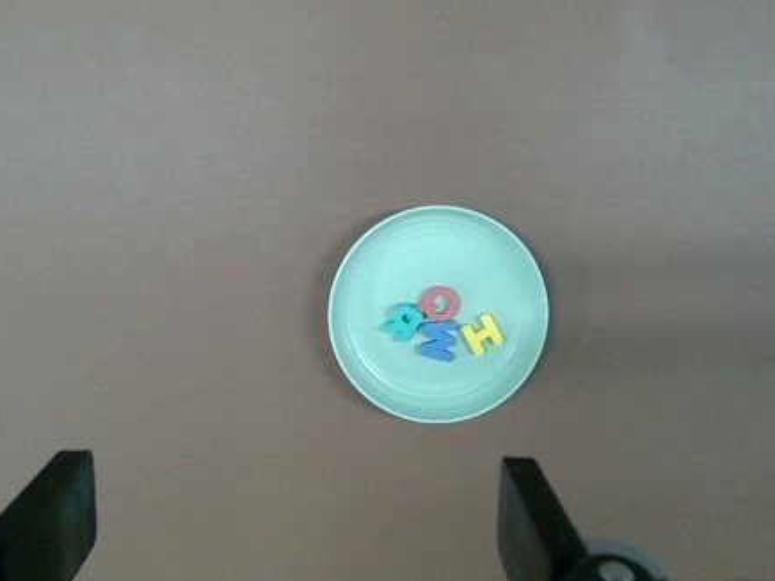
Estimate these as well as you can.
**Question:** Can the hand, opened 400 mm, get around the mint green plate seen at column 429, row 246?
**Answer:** yep

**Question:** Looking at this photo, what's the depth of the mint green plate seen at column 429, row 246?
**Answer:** Measured from the camera, the mint green plate seen at column 429, row 246 is 638 mm away.

